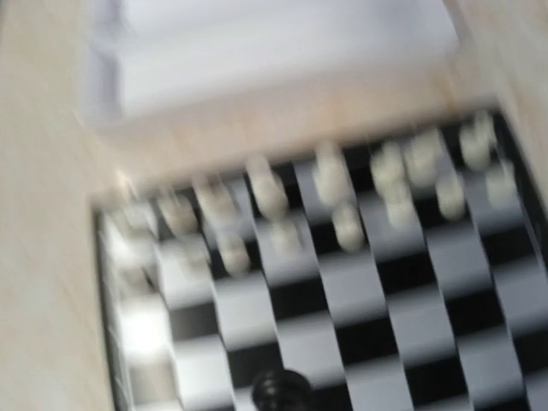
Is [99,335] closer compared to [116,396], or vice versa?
[116,396]

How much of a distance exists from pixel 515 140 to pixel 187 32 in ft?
0.859

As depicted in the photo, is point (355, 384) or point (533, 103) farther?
point (533, 103)

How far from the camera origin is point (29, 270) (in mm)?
296

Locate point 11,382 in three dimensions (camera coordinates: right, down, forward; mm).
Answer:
(-184, 126, 271)

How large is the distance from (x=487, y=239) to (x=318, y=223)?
0.328ft

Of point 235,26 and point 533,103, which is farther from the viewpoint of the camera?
point 235,26

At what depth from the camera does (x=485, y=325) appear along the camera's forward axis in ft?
0.731

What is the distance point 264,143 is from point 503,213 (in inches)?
6.29

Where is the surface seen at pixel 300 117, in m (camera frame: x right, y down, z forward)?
(0.022, -0.061, 0.299)

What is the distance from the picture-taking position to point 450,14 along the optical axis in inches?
12.13

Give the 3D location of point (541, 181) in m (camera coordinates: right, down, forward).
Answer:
(0.177, -0.016, 0.258)

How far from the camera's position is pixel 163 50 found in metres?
0.335

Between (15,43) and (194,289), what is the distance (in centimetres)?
31.7

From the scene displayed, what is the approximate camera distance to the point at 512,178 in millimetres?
246

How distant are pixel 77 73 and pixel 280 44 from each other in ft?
0.576

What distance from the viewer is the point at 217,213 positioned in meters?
0.264

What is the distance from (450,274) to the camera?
235mm

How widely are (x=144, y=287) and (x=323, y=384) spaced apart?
121 mm

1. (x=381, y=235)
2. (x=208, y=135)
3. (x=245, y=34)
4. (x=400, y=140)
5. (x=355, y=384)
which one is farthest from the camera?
(x=245, y=34)

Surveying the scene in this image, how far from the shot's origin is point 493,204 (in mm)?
243

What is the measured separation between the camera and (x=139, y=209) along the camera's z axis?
0.915 ft

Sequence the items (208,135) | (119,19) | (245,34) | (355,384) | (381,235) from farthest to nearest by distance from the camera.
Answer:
(119,19)
(245,34)
(208,135)
(381,235)
(355,384)
